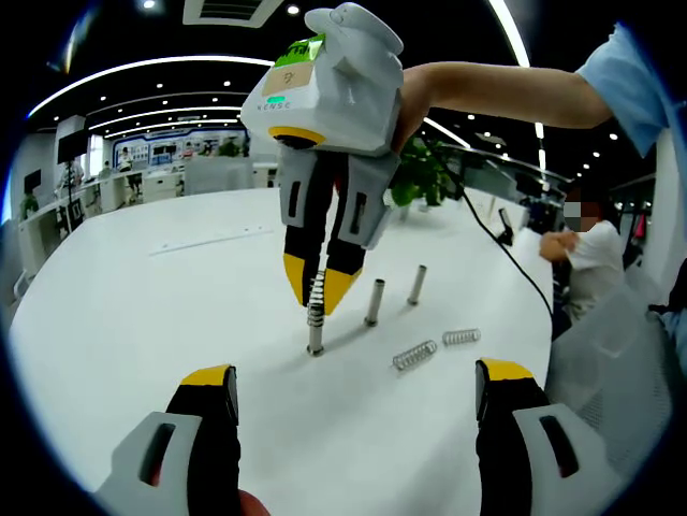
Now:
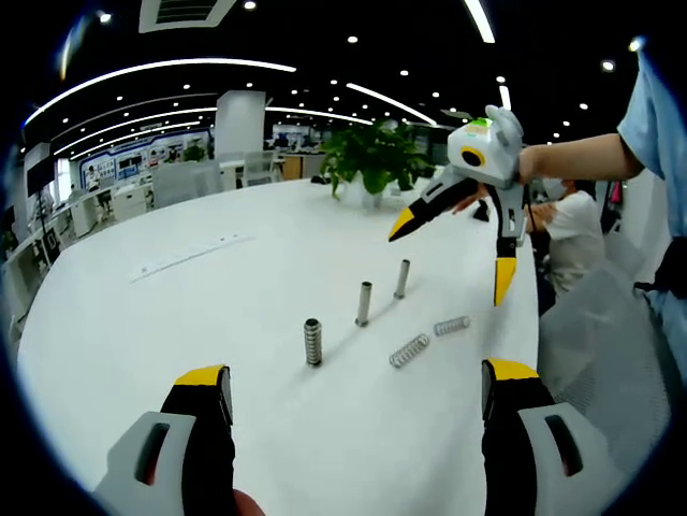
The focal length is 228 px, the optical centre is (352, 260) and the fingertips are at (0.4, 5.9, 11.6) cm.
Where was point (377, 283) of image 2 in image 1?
[392, 287]
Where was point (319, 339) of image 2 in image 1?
[321, 326]
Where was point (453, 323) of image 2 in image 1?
[463, 334]
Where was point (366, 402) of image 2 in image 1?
[363, 399]
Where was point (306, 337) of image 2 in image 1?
[309, 322]
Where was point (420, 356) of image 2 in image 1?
[425, 362]
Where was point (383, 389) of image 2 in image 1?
[384, 391]
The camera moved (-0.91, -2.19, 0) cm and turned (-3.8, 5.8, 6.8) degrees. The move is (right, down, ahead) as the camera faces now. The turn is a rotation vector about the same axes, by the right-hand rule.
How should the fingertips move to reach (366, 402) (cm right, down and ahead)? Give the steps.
Match in image 1: (363, 399)
Lens distortion: too large to triangulate
Depth by eye ≈ 17.9 cm
Right of the camera ≈ 1.2 cm
Down from the camera ≈ 12.9 cm
From the fingertips = (right, down, depth) - fingertips = (1.2, 12.9, 17.9) - (0.4, 5.9, 11.6) = (0.8, 7.0, 6.3) cm
Between the fingers? no
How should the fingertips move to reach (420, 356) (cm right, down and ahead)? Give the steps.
Match in image 1: (425, 362)
Lens distortion: large, but it has little effect on this depth
With the camera's turn undone = (425, 362) rotated by (3.8, -5.8, -6.8) degrees = (409, 334)
Disparity in y = 334 - 356 = -22 px
Pixels from centre = 334 - 260 = 74 px
Depth = (focal length × move down - pixels from centre × move ahead) / disparity = (228 × (-2.19) - 74 × 0) / (-22) = (-499.32 - 0) / (-22) = -499.32 / (-22) = 22.7 cm
Right of the camera ≈ 7.4 cm
Down from the camera ≈ 10.4 cm
From the fingertips = (right, down, depth) - fingertips = (7.4, 10.4, 22.7) - (0.4, 5.9, 11.6) = (7.0, 4.5, 11.1) cm
Between the fingers? no
